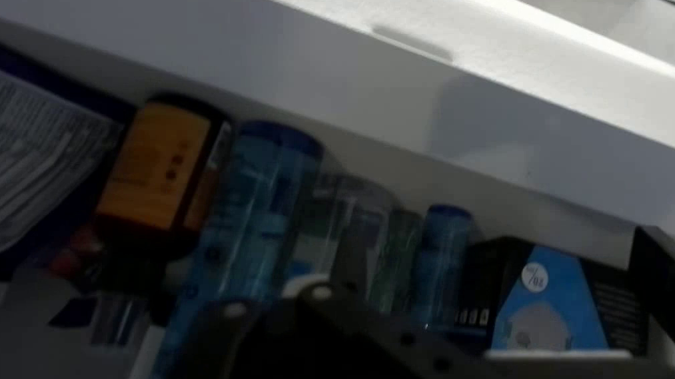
Lengthwise, the orange label located at (x=168, y=132) comes in at around 2.3in.
The depth of the blue bottle located at (x=449, y=224) is 12.8in.
Measured across, the orange label located at (x=168, y=132) comes to 1.4in.
